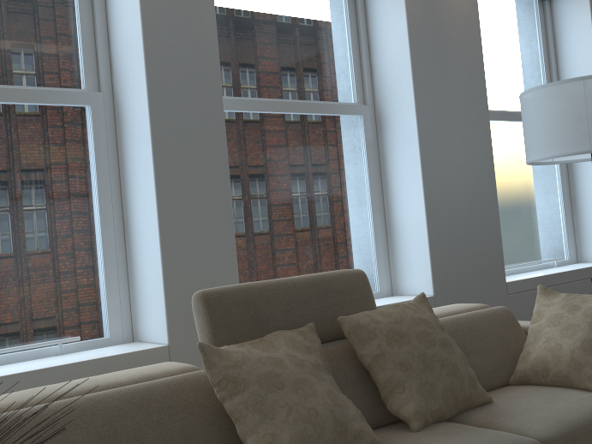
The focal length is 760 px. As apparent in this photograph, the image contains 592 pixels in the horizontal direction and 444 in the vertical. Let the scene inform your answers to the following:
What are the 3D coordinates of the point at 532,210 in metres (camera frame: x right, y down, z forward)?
(1.75, -0.09, 5.66)

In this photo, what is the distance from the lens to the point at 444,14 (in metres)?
4.64

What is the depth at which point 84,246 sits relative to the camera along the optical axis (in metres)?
3.44

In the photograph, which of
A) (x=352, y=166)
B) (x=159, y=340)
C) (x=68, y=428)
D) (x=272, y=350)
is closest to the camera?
(x=68, y=428)

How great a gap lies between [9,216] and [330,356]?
151 centimetres

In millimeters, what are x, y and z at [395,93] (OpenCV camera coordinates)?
(594, -771, 4530)

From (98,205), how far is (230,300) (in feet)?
3.78

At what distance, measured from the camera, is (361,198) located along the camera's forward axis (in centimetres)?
455

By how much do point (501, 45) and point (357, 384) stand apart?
145 inches

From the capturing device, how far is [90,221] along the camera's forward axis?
3.46 metres

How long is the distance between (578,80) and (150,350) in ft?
7.71

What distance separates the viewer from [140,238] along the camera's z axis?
11.3ft

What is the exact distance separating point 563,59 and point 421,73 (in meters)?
2.05

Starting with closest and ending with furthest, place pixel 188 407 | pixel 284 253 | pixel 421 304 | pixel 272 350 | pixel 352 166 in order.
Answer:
pixel 188 407
pixel 272 350
pixel 421 304
pixel 284 253
pixel 352 166

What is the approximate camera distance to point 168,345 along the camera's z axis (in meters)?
3.30

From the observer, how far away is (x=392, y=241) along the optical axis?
182 inches

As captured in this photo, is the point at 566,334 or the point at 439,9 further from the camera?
the point at 439,9

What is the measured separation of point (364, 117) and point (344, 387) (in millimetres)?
2265

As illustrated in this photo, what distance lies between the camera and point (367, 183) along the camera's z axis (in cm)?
460

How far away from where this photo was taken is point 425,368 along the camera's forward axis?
275 centimetres

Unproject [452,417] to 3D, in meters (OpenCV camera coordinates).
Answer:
(0.58, 0.72, 2.83)

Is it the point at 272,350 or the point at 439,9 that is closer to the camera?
the point at 272,350
